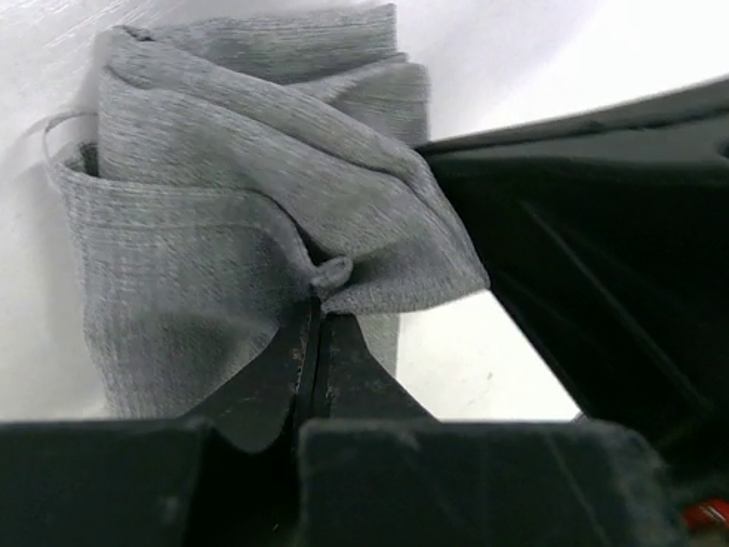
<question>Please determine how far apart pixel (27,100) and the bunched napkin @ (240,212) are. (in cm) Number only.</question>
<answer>4.8</answer>
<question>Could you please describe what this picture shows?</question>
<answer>A close-up view shows dark gripper jaws at a piece of folded cloth lying on a pale surface, with another large black part at the right.</answer>
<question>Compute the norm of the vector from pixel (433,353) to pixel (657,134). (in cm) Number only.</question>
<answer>13.7</answer>
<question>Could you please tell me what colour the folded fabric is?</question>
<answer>The folded fabric is grey.</answer>
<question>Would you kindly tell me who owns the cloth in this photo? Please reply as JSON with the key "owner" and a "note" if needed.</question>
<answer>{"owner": null, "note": "The photo can't show who owns the cloth."}</answer>
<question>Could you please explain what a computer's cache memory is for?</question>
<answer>Cache memory keeps frequently used data close to the processor so it can be reached more quickly.</answer>
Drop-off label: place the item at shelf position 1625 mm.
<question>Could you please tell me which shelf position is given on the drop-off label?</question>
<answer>1625 mm</answer>
